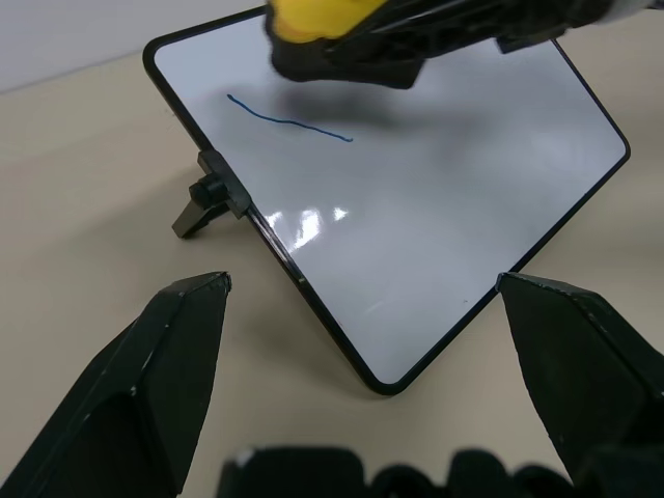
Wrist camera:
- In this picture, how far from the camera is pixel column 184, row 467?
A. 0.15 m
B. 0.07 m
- B. 0.07 m
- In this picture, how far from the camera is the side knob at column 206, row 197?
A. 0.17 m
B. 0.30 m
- A. 0.17 m
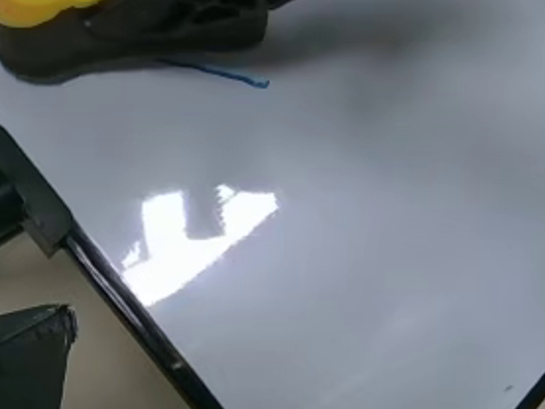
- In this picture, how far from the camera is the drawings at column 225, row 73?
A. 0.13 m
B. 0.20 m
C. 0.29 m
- B. 0.20 m
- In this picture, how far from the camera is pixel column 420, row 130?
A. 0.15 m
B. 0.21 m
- B. 0.21 m
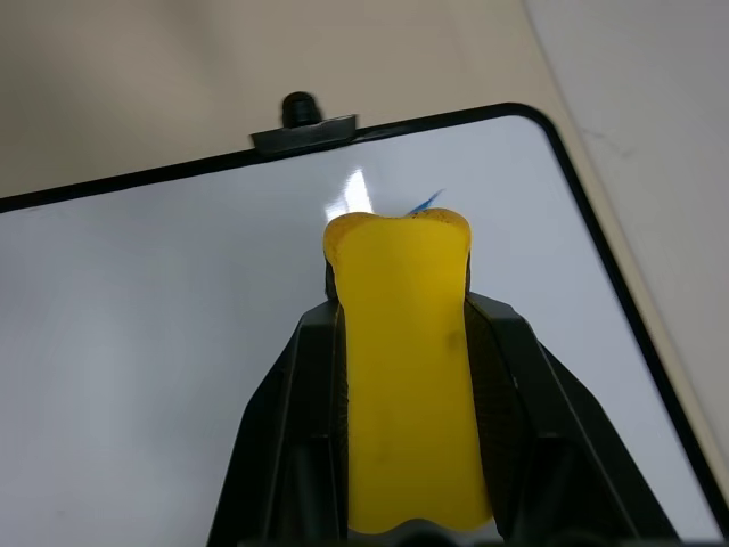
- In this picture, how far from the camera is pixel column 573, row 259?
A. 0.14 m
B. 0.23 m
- A. 0.14 m
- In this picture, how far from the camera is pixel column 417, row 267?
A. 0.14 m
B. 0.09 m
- B. 0.09 m
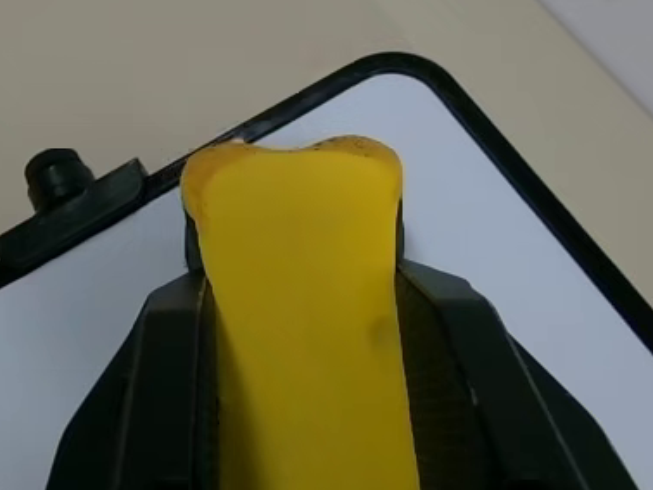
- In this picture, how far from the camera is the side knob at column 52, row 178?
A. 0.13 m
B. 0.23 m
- A. 0.13 m
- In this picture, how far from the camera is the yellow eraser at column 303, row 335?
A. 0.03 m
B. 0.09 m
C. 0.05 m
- B. 0.09 m
